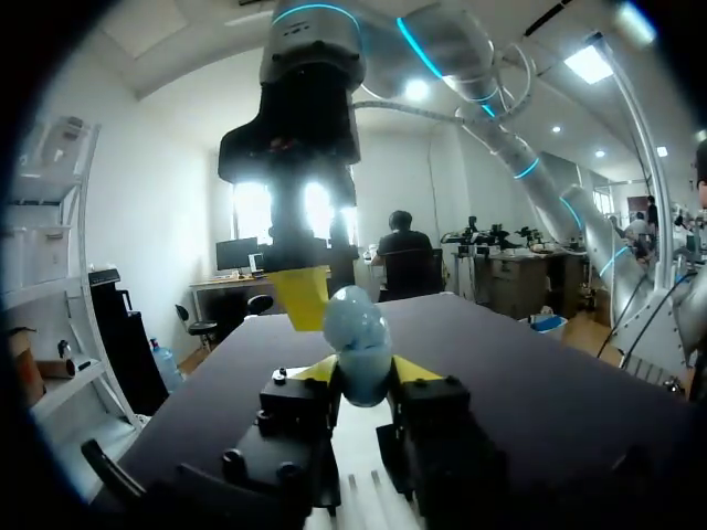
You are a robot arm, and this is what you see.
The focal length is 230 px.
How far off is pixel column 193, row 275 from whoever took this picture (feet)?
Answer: about 7 feet
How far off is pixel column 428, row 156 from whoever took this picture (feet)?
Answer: about 9 feet
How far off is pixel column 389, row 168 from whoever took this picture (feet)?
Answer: about 9 feet
